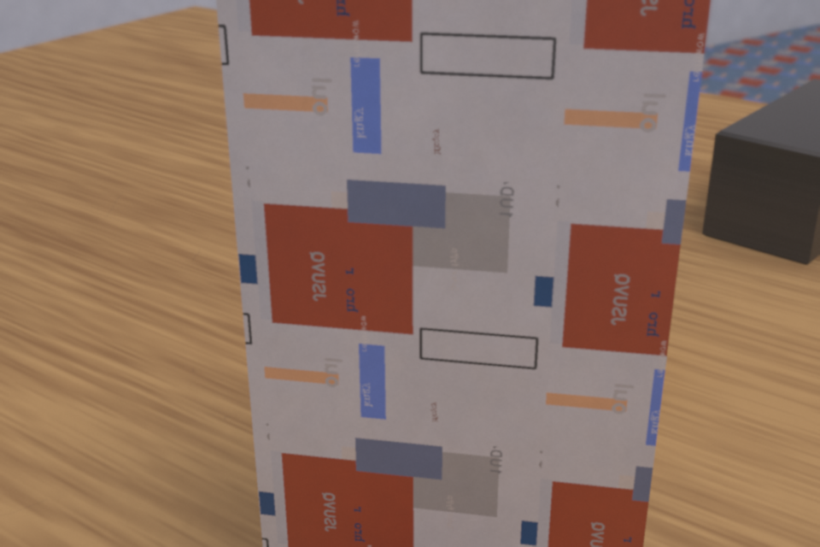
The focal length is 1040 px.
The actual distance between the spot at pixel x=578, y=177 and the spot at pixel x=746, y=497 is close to 16.8 cm.
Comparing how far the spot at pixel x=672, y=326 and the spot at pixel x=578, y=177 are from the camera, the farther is the spot at pixel x=672, y=326.
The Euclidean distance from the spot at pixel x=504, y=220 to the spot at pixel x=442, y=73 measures 3.0 cm.
